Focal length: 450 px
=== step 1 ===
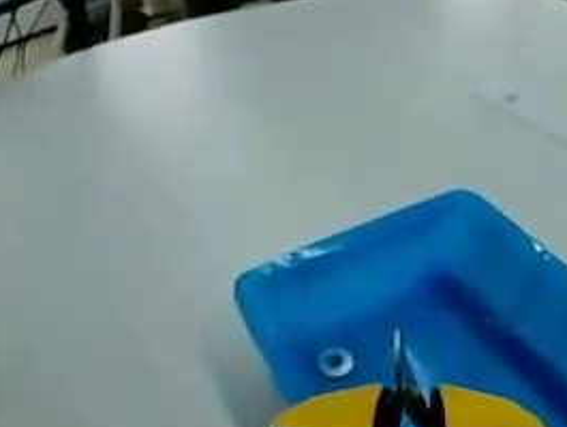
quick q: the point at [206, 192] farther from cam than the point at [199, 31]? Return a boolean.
False
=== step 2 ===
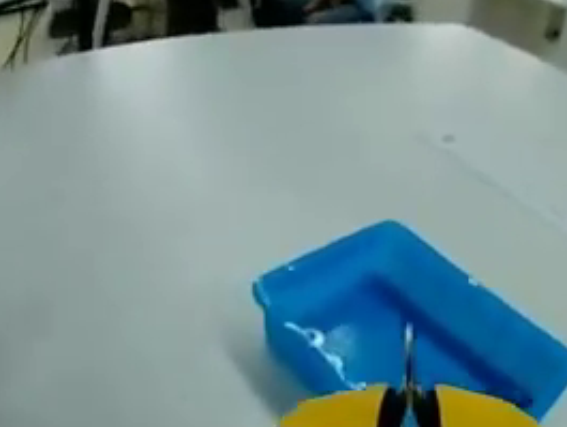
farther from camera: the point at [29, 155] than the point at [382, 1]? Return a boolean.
False
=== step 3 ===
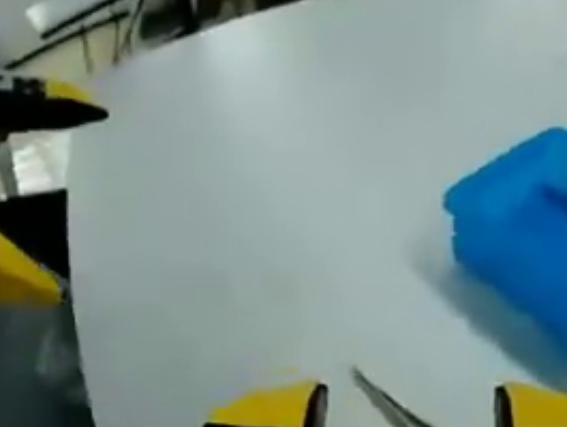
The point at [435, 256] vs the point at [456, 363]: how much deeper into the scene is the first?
6 centimetres
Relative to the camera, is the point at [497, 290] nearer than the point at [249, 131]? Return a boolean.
True
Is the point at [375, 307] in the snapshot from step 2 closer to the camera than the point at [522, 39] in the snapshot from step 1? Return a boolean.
True
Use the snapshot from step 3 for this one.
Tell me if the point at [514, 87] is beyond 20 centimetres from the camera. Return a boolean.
True
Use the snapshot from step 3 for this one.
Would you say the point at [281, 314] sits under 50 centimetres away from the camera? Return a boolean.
True
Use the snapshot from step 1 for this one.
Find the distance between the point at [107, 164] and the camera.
36 centimetres
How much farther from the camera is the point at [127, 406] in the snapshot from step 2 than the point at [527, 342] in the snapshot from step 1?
7 centimetres
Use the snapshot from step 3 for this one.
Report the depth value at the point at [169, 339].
29 centimetres
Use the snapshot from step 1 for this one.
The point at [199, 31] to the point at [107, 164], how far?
35 centimetres
